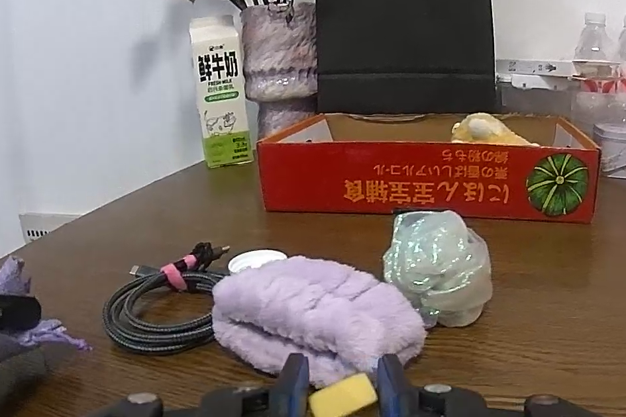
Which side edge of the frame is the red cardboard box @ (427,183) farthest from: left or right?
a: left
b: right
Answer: a
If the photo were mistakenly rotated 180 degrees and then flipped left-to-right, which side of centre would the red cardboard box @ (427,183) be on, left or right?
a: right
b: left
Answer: a
